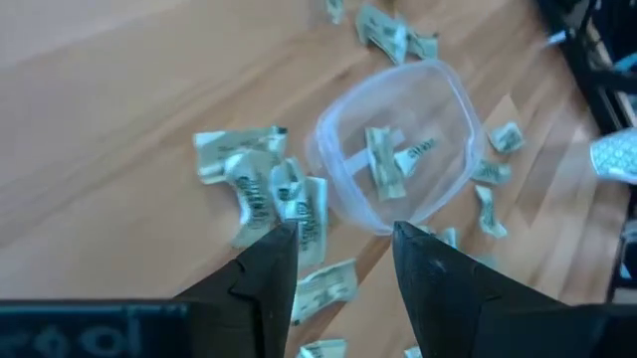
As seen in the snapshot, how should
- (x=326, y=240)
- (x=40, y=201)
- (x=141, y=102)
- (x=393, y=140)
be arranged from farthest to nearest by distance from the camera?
(x=393, y=140), (x=326, y=240), (x=141, y=102), (x=40, y=201)

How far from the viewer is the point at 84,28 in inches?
6.65

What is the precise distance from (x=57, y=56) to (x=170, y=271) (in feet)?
0.407

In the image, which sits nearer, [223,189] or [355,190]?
[223,189]

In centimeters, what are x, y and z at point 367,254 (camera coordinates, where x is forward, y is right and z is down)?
(24.2, 3.5, 5.4)

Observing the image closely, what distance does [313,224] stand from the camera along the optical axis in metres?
0.211

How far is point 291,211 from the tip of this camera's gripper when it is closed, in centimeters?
9.7

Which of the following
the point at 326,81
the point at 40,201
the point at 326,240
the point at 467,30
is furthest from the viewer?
the point at 467,30

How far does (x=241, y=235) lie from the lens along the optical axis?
19.4 centimetres

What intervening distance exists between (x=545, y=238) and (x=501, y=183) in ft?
0.352

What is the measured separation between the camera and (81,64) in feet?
0.544

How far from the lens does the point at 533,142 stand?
40.5 centimetres

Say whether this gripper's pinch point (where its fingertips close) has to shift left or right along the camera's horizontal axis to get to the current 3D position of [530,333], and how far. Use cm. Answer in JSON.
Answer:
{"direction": "right", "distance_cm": 2.2}

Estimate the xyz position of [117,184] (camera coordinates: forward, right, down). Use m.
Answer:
(0.166, -0.105, 0.001)

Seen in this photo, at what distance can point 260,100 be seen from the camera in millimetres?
216

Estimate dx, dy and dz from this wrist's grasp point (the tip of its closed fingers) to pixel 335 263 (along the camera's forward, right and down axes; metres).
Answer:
(0.117, 0.001, 0.038)

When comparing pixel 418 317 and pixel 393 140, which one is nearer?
pixel 418 317

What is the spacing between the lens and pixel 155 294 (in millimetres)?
167

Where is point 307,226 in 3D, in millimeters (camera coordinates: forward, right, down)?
(208, -9, 28)

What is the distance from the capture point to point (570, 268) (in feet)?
1.332

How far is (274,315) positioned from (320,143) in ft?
0.558

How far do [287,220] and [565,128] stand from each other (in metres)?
0.471

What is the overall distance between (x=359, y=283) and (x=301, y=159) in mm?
100

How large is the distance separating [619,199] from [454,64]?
0.436 metres

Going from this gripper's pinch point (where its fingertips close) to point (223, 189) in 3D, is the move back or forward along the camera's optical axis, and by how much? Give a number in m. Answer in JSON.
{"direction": "forward", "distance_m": 0.084}

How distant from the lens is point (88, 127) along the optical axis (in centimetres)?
16.3
